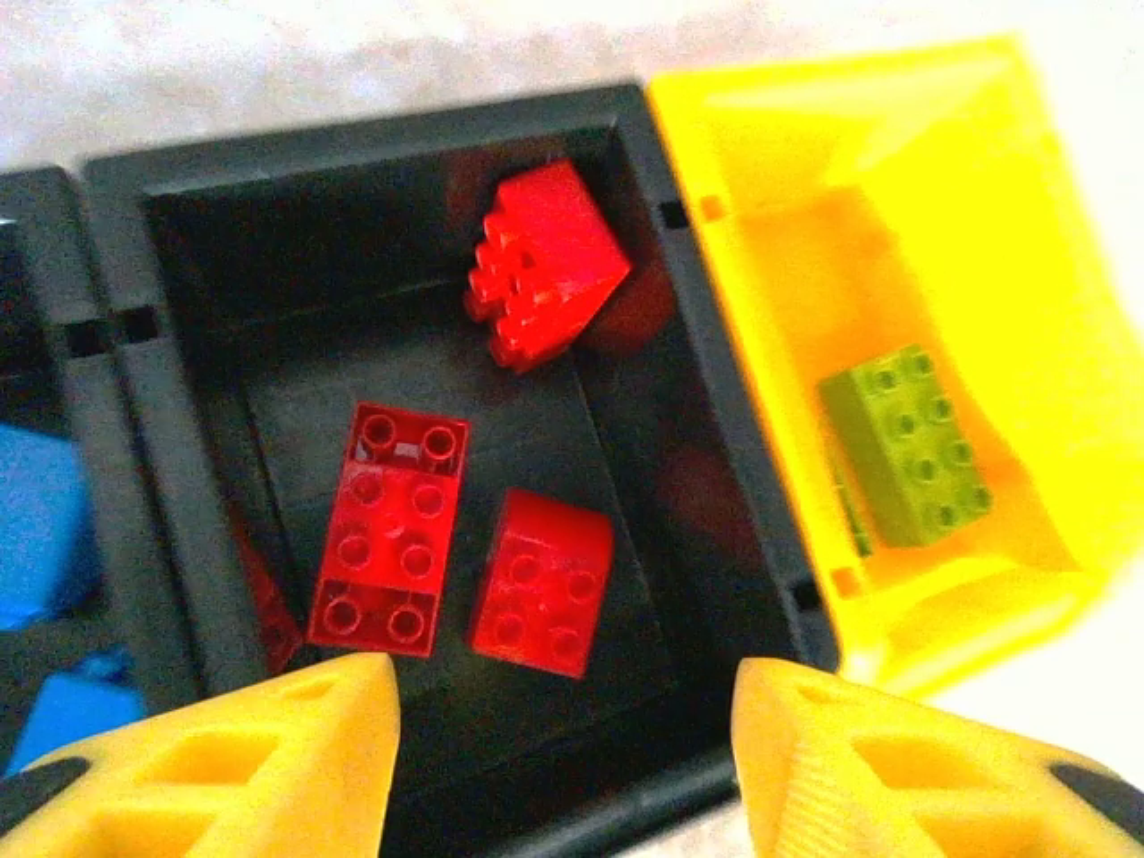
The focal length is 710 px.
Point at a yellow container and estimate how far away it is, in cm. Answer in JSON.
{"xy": [883, 204], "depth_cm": 24.7}
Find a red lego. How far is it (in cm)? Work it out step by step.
Pixel: (549, 558)
Opposite edges: (523, 664), (564, 505)
Apparent size = √((564 − 523)² + (664 − 505)²) = 164 px
Actual size ≈ 4.6 cm
Distance from the camera = focal length × actual size ÷ apparent size = 710 × 4.6 ÷ 164 = 19.9 cm
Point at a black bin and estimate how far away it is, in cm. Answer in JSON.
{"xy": [283, 269], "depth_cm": 17.8}
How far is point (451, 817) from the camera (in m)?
0.18
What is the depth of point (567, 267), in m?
0.16
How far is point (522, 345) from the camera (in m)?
0.20
